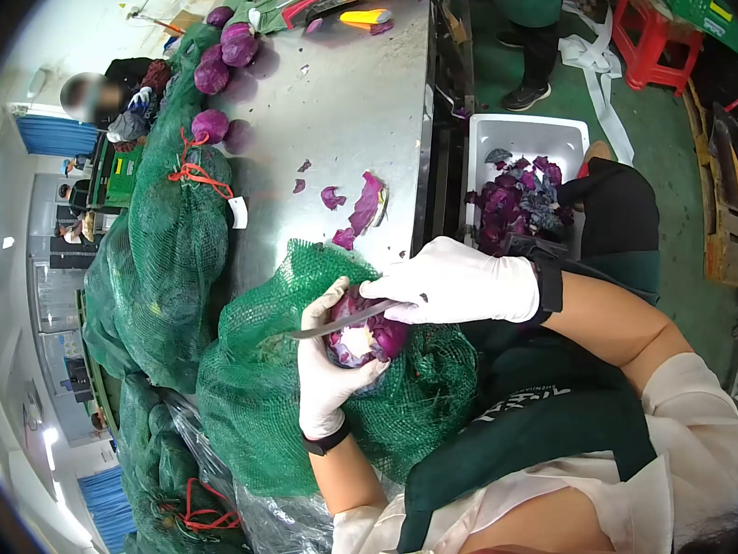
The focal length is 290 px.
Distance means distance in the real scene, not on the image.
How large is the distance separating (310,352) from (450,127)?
0.975 metres

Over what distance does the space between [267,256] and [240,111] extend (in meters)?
0.416

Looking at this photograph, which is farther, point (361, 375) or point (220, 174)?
point (220, 174)

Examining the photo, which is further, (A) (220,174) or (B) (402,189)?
(A) (220,174)

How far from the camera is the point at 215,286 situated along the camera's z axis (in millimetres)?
633

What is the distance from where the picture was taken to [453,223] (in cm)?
97.4

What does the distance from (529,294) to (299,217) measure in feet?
1.275

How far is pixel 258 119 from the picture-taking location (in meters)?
0.549

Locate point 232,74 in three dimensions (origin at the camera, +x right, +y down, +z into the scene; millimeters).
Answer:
(-425, -603, 622)

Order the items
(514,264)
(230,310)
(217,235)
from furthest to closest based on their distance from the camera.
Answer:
(217,235), (230,310), (514,264)

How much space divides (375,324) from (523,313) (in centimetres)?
14.6

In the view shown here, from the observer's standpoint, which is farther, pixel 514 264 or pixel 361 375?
pixel 361 375

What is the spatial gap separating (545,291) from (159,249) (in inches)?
23.83

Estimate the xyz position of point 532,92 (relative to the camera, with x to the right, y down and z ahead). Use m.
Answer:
(0.678, -0.777, 0.863)

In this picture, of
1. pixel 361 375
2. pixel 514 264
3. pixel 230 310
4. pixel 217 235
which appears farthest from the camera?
pixel 217 235

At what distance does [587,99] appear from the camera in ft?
2.670

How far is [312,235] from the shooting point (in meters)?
0.465

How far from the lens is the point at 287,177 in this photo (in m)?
0.493

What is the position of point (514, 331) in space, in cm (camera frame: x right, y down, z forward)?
(27.2, 10.4, 47.8)

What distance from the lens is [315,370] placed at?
29.7cm

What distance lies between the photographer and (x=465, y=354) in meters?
0.396

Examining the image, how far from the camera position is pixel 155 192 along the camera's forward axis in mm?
435

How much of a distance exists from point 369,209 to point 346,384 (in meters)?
0.246
